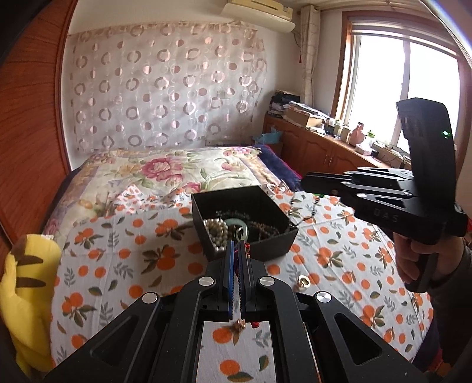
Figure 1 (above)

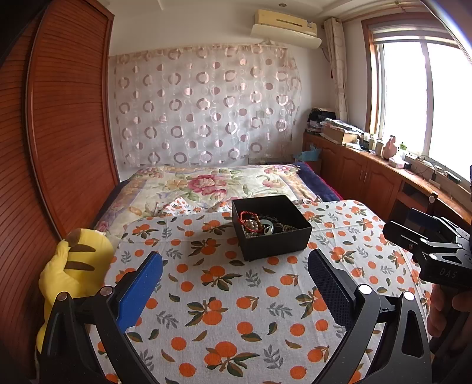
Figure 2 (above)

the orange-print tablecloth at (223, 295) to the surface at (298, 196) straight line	93 cm
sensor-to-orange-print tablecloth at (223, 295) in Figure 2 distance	25 cm
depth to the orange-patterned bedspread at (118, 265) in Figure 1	22 cm
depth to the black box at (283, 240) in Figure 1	25 cm
